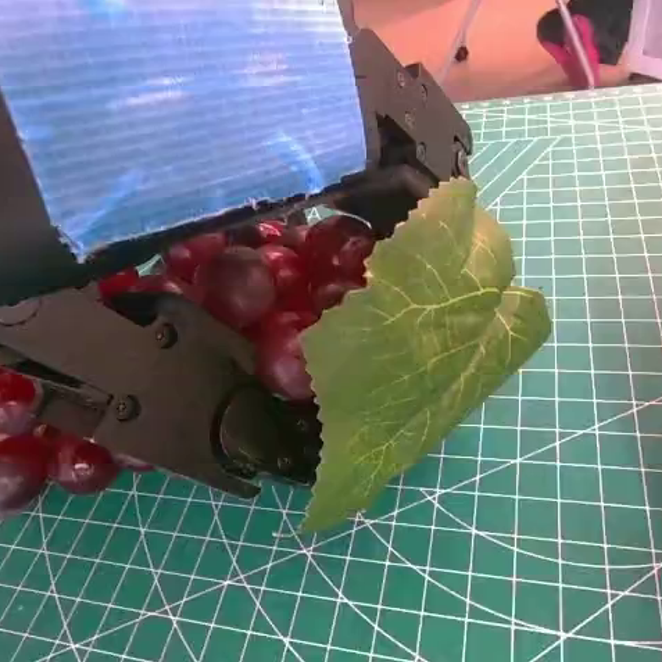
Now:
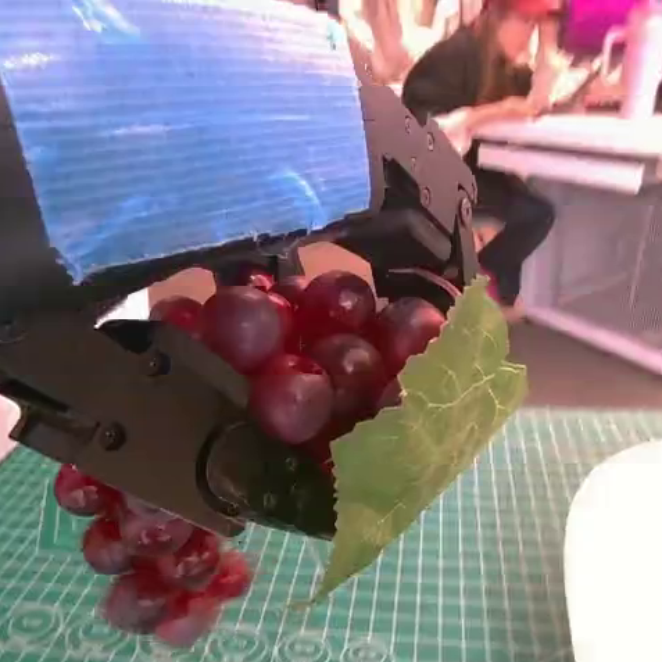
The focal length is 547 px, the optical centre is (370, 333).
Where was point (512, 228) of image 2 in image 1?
out of view
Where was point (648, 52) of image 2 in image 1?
out of view
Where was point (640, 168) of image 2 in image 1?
out of view
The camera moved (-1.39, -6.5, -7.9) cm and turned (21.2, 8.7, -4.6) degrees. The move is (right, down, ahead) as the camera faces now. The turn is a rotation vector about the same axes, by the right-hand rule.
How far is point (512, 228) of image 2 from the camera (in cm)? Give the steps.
Same point in image 1: out of view, so can't triangulate
Depth by eye ≈ 212.1 cm
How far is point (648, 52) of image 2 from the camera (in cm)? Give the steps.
Same point in image 1: out of view, so can't triangulate
Depth by eye ≈ 143.3 cm
